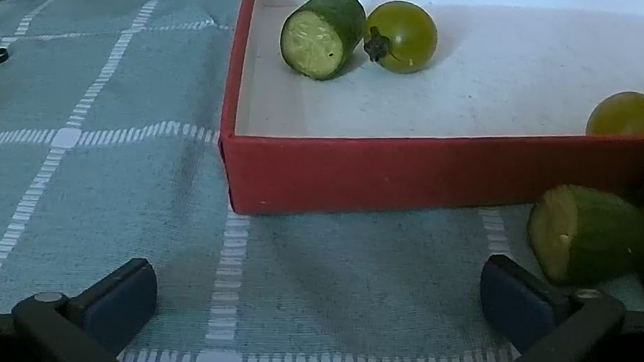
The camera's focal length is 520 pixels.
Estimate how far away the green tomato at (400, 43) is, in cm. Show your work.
Real size ≈ 3.4 cm
Edge pixels: (400, 1), (400, 72)
Apparent size = 72 − 1 = 71 px
Distance from the camera = focal length × real size ÷ apparent size = 520 × 3.4 ÷ 71 = 24.9 cm
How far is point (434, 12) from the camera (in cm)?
30.8
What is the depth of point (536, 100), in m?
0.236
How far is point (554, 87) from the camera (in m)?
0.246
